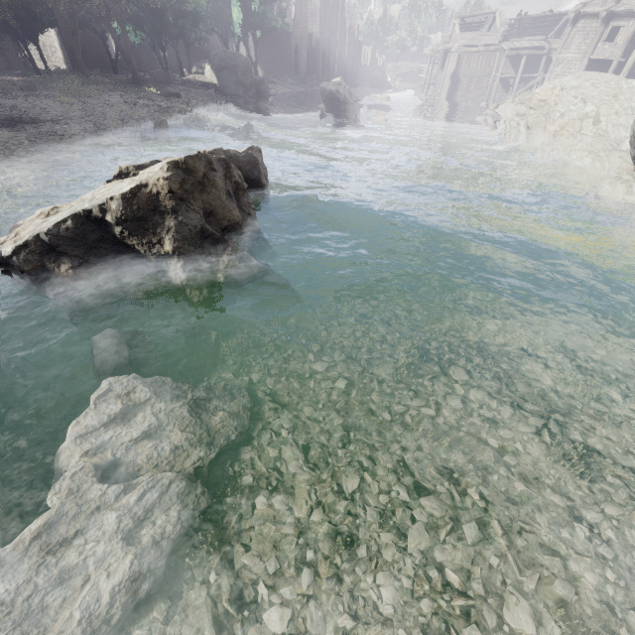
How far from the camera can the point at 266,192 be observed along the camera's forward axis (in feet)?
25.5

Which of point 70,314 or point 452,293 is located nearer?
point 70,314

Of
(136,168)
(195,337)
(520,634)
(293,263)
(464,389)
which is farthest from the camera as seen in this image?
(293,263)

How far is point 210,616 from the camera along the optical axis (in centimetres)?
264

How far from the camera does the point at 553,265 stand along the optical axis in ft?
27.4

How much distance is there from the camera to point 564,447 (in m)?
3.75

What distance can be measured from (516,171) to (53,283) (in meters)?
17.2

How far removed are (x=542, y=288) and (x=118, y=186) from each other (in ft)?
27.0

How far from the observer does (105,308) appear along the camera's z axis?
4934 mm

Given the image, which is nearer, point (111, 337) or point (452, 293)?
point (111, 337)

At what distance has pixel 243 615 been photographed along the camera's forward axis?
2.65m

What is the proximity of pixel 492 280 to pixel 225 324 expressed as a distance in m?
5.76

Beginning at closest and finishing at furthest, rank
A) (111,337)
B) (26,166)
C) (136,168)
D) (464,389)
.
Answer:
(111,337), (464,389), (136,168), (26,166)

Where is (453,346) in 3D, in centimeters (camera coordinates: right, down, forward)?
(220, 47, 511)

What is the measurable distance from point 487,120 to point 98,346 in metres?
34.0

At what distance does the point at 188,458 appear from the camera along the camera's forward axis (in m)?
3.40

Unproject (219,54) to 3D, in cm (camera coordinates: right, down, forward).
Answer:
(-863, -2326, 2803)

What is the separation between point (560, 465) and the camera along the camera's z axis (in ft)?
11.7

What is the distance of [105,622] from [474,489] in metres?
3.50

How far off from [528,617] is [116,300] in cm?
606

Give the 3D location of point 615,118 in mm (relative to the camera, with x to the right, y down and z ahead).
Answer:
(13492, -9002, 14367)

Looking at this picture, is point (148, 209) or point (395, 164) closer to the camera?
point (148, 209)

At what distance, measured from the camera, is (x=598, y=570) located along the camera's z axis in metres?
2.84
